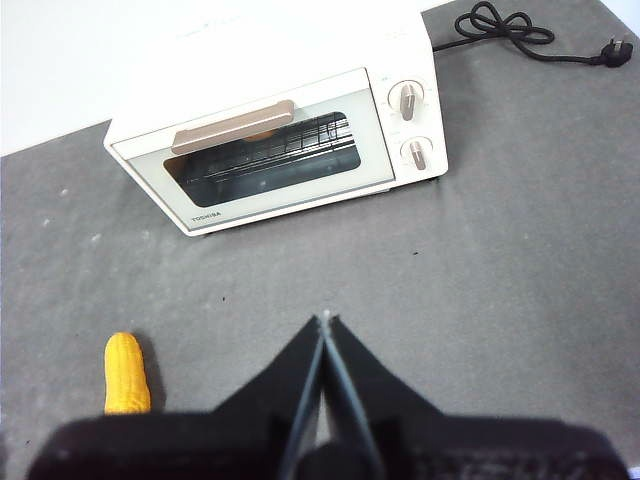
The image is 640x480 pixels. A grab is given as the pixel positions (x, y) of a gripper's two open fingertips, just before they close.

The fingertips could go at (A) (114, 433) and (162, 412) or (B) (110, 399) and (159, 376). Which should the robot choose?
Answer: B

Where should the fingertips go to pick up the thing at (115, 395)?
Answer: [[107, 414], [156, 345]]

